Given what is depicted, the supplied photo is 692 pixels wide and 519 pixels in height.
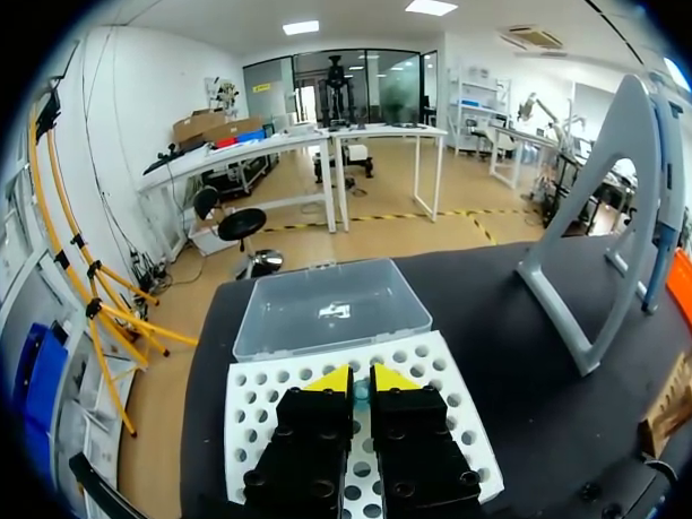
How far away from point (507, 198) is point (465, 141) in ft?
6.917

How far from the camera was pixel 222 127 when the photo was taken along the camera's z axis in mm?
2157

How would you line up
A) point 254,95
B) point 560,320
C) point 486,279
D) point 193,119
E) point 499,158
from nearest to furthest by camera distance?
1. point 560,320
2. point 486,279
3. point 193,119
4. point 499,158
5. point 254,95

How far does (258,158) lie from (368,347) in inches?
134.92

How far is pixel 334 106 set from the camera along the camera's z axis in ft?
7.928

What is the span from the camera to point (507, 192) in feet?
7.679

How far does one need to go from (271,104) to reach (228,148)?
422.2 centimetres

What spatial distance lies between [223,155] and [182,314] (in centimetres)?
104.2

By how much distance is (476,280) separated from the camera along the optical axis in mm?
248

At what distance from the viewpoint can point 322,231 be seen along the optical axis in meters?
1.856

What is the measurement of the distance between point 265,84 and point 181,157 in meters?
4.328

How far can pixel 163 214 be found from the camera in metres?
1.849

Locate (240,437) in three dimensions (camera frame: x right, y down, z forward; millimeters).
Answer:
(-54, 86, 86)

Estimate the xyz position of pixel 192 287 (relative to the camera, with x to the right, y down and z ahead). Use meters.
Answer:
(-1.098, 0.180, 1.459)

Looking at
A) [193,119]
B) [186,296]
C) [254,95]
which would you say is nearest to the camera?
[186,296]

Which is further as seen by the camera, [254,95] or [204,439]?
[254,95]

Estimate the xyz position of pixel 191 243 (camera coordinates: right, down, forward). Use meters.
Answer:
(-1.486, -0.177, 1.968)

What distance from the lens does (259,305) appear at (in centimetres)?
21.1

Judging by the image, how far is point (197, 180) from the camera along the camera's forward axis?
7.534 feet

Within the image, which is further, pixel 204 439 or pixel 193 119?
pixel 193 119

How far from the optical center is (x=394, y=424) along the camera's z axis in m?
0.074

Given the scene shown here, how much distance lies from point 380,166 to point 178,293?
282.8cm

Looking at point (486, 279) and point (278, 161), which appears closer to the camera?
point (486, 279)
